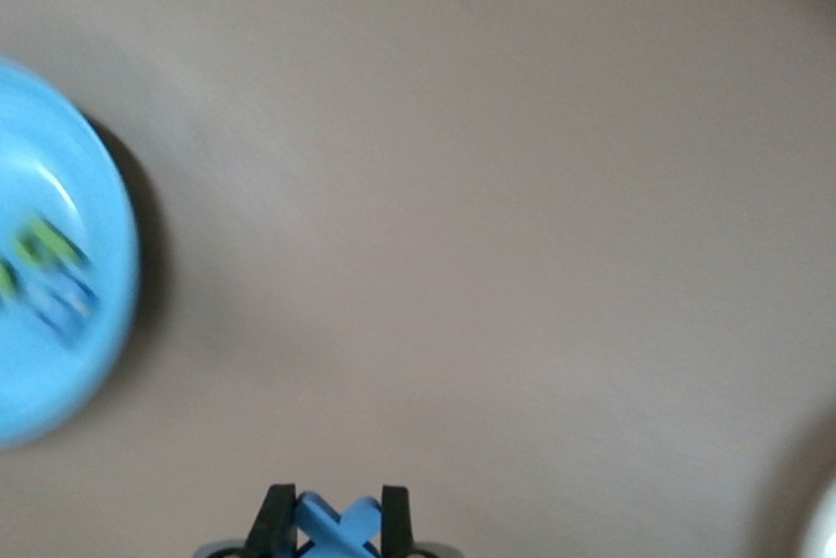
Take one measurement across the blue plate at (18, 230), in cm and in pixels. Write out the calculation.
Real size ≈ 19.4 cm
Edges: (18, 66), (18, 443)
Apparent size = 443 - 66 = 377 px
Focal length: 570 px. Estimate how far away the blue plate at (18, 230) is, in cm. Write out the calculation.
Distance = focal length * real size / apparent size = 570 * 19.4 / 377 = 29.3 cm
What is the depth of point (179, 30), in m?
0.30
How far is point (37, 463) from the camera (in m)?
0.32
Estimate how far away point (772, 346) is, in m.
0.29
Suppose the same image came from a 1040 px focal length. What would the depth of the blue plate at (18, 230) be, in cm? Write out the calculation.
Distance = focal length * real size / apparent size = 1040 * 19.4 / 377 = 53.5 cm
